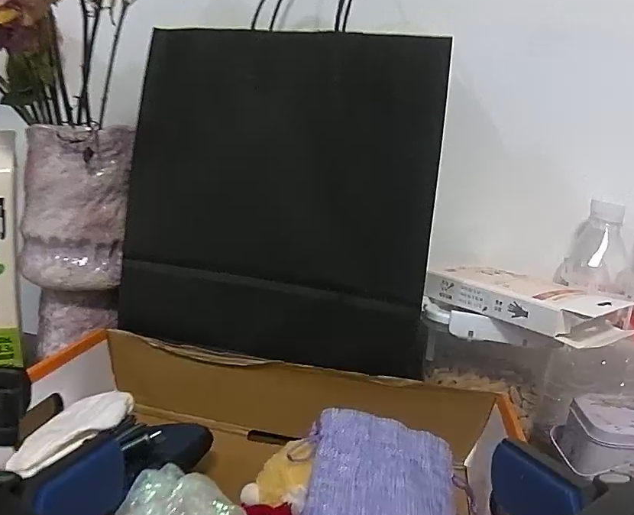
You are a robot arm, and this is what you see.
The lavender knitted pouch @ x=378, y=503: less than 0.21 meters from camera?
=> nope
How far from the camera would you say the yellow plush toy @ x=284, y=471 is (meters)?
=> 0.312 meters
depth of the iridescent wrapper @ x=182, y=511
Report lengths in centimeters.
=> 23.2 centimeters
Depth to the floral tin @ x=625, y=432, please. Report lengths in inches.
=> 14.5 inches
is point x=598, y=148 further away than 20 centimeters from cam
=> yep
